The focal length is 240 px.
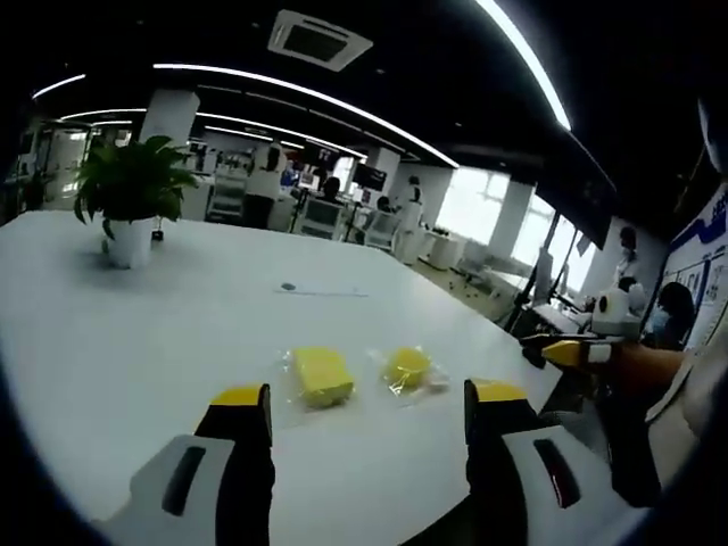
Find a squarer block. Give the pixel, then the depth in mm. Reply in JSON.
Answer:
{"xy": [320, 377], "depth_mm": 308}

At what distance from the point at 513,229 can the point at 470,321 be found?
4.652 metres

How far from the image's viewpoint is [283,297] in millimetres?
561

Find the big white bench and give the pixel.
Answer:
[137,341]

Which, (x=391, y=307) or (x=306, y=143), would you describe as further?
(x=306, y=143)

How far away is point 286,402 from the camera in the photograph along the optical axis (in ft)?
0.942

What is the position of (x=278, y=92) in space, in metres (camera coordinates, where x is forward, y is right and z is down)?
(3.722, -1.879, -3.757)

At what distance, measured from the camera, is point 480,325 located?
0.771m

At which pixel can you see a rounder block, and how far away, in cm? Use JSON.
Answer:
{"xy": [407, 366], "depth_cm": 39.2}

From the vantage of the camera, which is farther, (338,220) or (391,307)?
(338,220)

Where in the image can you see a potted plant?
(131, 193)

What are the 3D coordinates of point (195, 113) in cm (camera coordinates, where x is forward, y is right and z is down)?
(335.5, -380.4, -351.1)

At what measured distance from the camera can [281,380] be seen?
0.322 meters

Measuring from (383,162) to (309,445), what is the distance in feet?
22.483

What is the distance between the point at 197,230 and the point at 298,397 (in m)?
0.836

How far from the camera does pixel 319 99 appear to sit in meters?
3.998

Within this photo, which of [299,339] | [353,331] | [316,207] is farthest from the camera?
[316,207]

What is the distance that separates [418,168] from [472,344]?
6.736 meters

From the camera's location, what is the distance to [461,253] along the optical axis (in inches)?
189.52

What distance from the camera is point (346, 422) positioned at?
0.286m

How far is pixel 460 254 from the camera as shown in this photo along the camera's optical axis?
481.5 centimetres
